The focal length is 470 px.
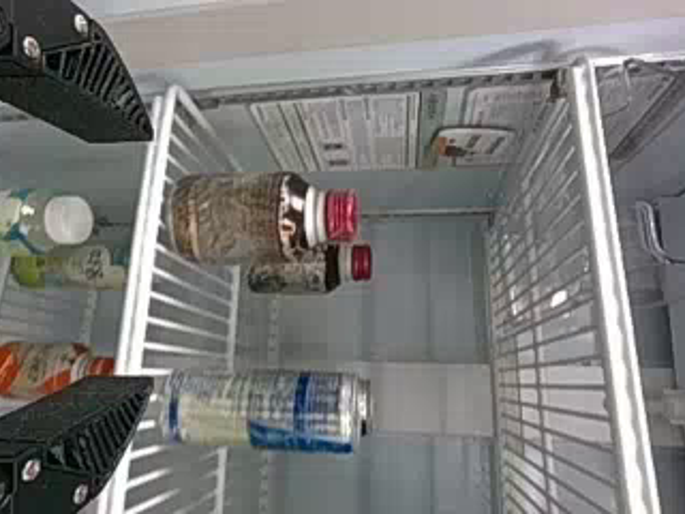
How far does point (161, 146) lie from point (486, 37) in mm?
230

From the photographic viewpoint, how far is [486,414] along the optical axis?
0.56 m

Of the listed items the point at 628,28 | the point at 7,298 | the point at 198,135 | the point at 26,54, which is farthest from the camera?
the point at 7,298

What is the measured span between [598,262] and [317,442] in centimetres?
19.8

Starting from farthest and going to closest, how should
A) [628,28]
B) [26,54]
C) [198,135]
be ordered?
[198,135] > [628,28] > [26,54]

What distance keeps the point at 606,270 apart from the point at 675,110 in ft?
0.67

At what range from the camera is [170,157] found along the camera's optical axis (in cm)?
33.4

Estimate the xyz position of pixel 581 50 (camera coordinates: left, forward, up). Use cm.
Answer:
(-16.0, 31.9, 14.0)

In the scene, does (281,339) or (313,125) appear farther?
(281,339)

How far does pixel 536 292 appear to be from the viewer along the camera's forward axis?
1.361 ft

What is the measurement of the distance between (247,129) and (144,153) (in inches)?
4.81

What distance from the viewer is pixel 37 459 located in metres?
0.11

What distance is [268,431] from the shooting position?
0.30 metres

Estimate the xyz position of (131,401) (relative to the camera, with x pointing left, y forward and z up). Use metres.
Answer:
(0.070, 0.151, -0.048)

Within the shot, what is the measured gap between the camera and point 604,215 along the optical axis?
10.56 inches

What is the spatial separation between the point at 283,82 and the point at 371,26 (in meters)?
0.09

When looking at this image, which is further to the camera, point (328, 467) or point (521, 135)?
point (328, 467)

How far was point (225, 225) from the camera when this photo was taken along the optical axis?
31.2 cm

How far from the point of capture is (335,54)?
1.067ft

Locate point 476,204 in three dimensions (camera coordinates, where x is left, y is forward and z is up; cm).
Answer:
(-16.2, 57.7, 6.4)

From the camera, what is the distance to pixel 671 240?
0.56 metres

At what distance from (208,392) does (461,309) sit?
0.39 meters

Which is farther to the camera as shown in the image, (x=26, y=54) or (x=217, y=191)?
(x=217, y=191)
